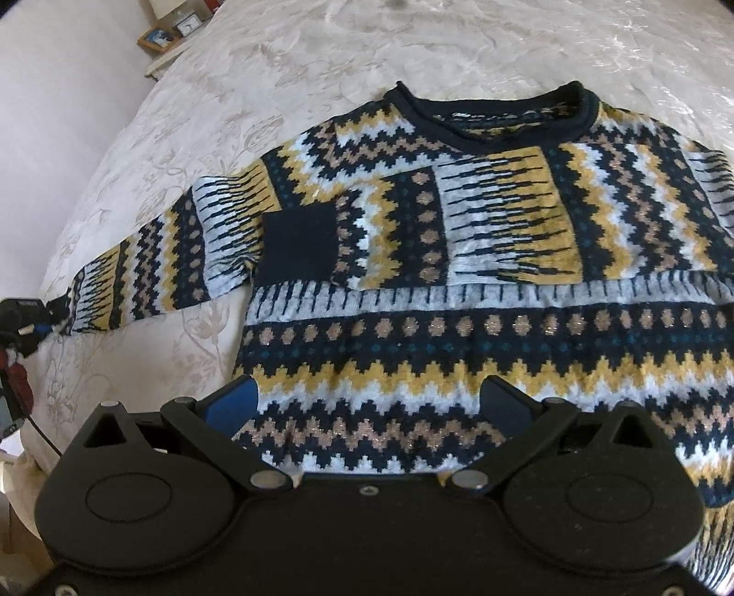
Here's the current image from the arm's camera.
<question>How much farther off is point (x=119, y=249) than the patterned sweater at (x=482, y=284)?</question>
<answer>13.8 cm</answer>
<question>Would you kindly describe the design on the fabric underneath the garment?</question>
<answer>The pale fabric has a subtle floral design with leafy, curling stems.</answer>
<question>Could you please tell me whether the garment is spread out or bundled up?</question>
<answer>Mostly spread out</answer>
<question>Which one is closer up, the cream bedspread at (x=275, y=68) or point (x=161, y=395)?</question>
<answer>point (x=161, y=395)</answer>
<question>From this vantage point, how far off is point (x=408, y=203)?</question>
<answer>24.2 cm</answer>
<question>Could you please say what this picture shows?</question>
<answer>A knitted sweater with navy, mustard, white and brownish-pink zigzag bands lies on a cream bedspread, with a black gripper in the foreground and another dark device near the end of one sleeve.</answer>
